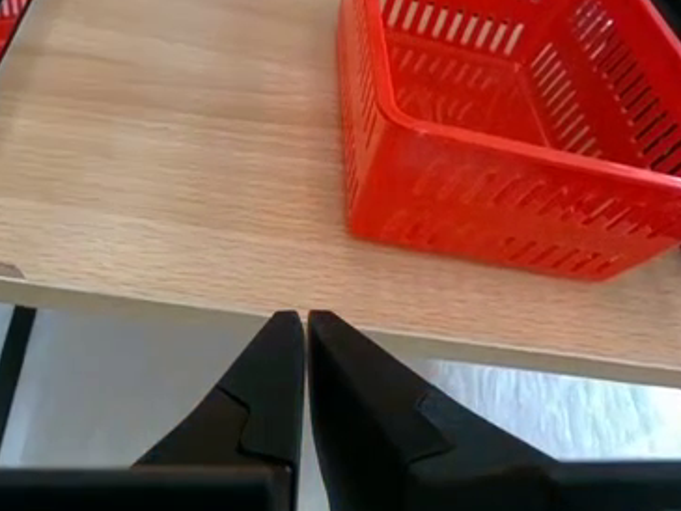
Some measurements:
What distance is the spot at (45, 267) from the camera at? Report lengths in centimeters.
approx. 15.6 centimetres

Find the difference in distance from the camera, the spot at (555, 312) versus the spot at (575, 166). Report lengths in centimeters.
approx. 4.0 centimetres

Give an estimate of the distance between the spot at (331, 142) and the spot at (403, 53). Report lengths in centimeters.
approx. 8.4 centimetres

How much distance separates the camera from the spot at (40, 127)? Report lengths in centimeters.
approx. 18.6 centimetres

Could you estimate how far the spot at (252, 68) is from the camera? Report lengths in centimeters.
approx. 23.9 centimetres

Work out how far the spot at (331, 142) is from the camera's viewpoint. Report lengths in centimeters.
approx. 22.4 centimetres

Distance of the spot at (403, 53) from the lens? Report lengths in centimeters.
approx. 28.3 centimetres

